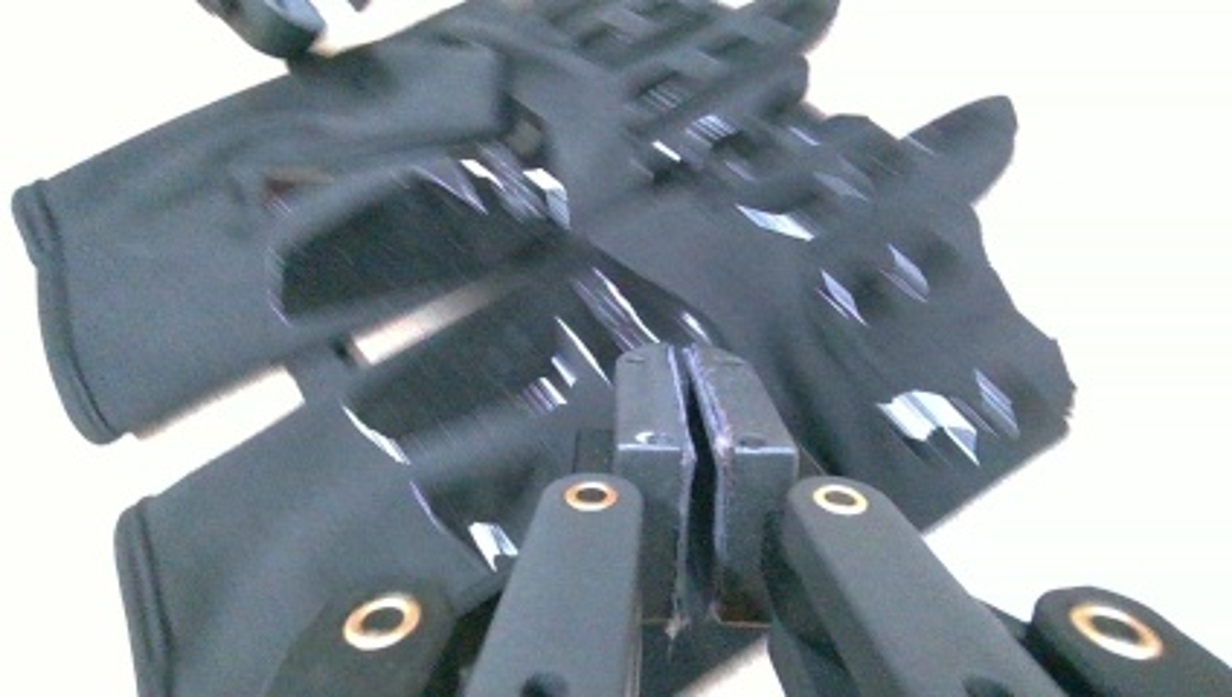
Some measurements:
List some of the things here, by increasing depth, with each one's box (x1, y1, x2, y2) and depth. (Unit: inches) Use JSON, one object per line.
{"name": "black glove", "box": [116, 253, 709, 697], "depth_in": 5.3}
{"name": "black glove", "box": [587, 99, 1072, 526], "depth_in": 5.9}
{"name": "black glove", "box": [15, 0, 834, 441], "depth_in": 6.3}

